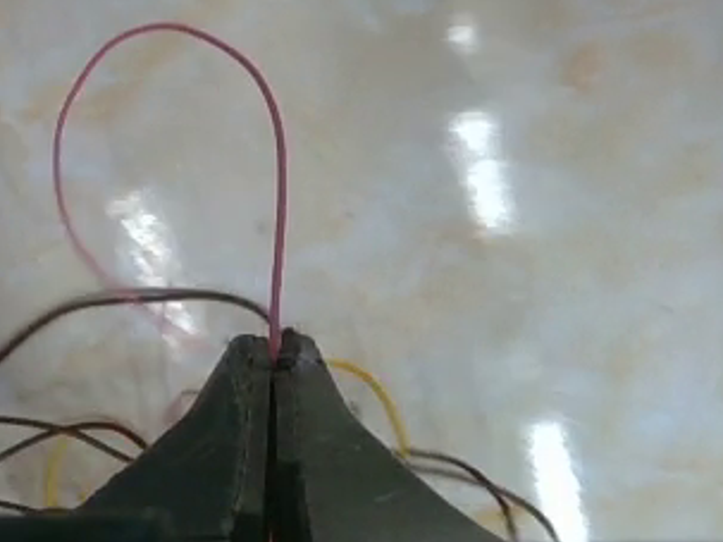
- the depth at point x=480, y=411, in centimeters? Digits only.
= 29.0
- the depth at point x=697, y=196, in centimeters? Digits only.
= 28.5
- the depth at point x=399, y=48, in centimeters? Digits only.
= 24.2
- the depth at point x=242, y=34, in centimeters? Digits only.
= 22.9
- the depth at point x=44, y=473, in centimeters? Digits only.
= 25.5
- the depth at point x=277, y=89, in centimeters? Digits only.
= 23.6
